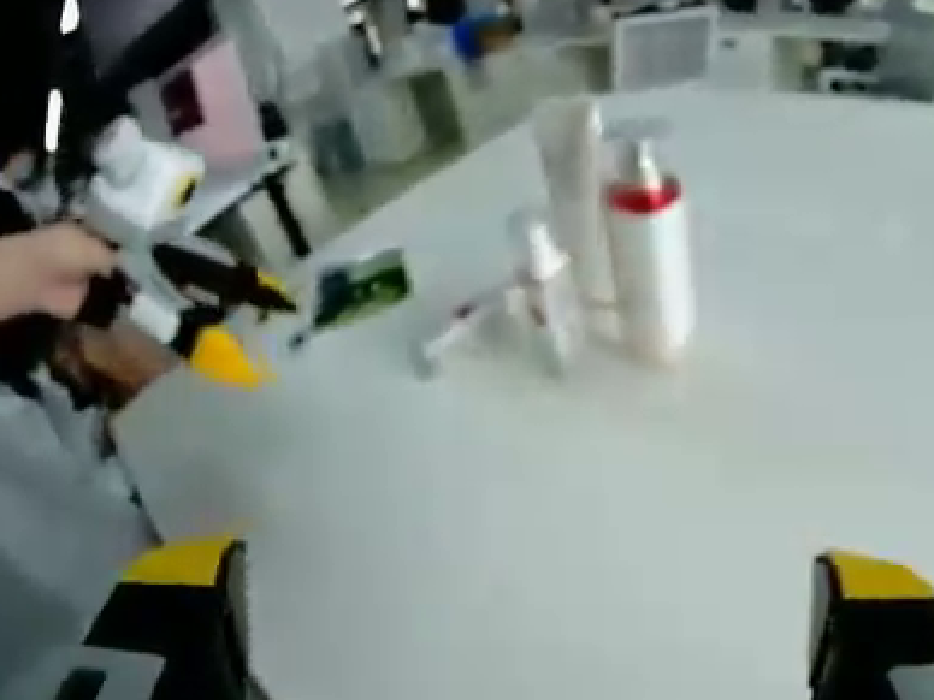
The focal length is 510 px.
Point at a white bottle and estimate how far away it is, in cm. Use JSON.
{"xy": [646, 210], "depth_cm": 28.9}
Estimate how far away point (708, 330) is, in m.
0.371
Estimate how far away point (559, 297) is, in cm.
33.8
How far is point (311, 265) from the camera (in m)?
0.685
